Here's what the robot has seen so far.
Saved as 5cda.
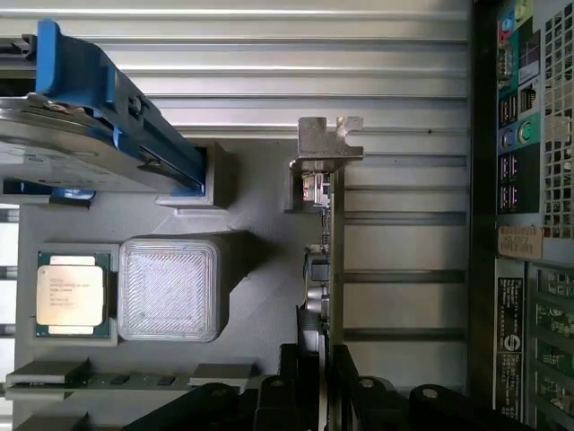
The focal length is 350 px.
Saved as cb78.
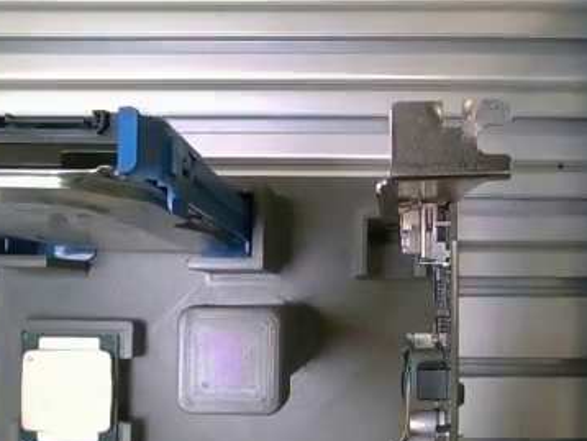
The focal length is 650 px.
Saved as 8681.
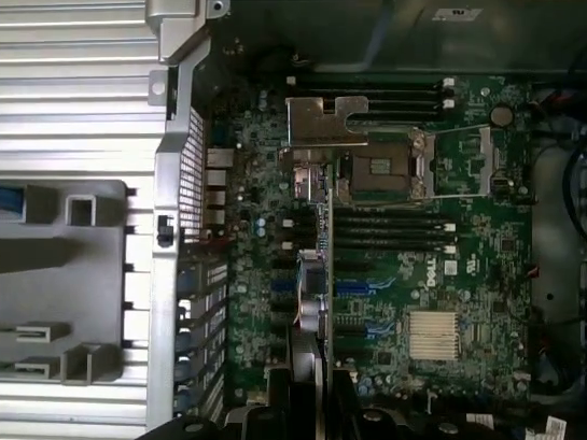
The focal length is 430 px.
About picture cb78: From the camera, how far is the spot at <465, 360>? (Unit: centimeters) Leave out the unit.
30.6
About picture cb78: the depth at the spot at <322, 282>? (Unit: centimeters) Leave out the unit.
31.4
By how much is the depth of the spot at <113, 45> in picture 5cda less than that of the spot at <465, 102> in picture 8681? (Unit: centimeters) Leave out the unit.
16.6
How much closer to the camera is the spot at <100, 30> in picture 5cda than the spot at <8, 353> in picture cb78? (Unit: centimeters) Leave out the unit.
8.0
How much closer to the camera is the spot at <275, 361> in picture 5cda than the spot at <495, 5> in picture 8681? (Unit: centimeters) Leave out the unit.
5.4
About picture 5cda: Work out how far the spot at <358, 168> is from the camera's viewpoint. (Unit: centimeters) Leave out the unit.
24.4
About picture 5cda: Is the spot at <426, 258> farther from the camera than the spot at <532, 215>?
Yes.
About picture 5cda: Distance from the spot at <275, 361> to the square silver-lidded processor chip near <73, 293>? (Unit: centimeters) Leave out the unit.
13.7
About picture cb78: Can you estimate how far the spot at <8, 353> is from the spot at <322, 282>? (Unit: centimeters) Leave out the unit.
15.7
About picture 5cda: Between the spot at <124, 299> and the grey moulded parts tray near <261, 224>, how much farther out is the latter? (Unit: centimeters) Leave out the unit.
14.2
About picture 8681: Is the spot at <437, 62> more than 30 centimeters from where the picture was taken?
Yes.
